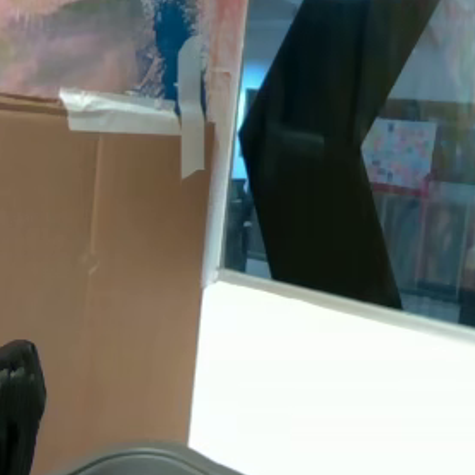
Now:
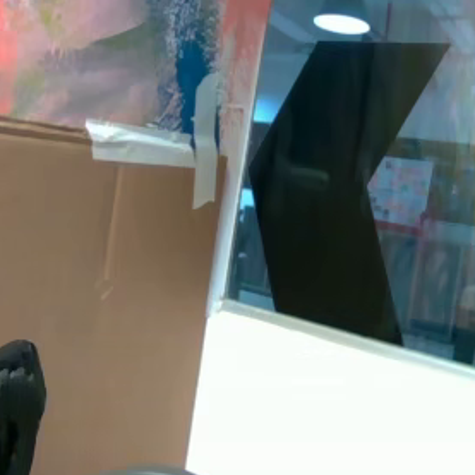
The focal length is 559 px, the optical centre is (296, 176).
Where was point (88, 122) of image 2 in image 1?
[62, 91]
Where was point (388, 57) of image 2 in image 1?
[382, 14]
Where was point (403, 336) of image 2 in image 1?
[404, 302]
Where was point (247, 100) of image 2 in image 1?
[234, 64]
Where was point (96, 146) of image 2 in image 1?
[72, 116]
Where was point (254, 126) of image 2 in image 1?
[244, 93]
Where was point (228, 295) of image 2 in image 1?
[226, 265]
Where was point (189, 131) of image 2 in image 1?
[173, 97]
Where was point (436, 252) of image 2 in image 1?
[440, 214]
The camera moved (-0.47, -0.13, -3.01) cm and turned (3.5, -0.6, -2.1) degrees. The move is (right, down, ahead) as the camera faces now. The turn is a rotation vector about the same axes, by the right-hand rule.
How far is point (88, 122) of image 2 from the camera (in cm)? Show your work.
In image 1: (62, 91)
Lens distortion: small
Without the rotation = (62, 91) rotated by (-3.5, 0.6, 2.1) degrees = (73, 118)
Disparity in x = 73 - 88 = -15 px
Pixels from centre = 73 - 296 = -223 px
Depth = (focal length * move right - pixels from centre * move ahead) / disparity = (559 * (-0.47) - (-223) * (-3.01)) / (-15) = (-262.73 - 671.23) / (-15) = -933.96 / (-15) = 62.3 cm
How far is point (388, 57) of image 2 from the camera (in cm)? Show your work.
In image 1: (382, 14)
Lens distortion: small
Without the rotation = (382, 14) rotated by (-3.5, 0.6, 2.1) degrees = (392, 53)
Disparity in x = 392 - 388 = 4 px, too small to triangulate
Depth by eye ~ 79.6 cm
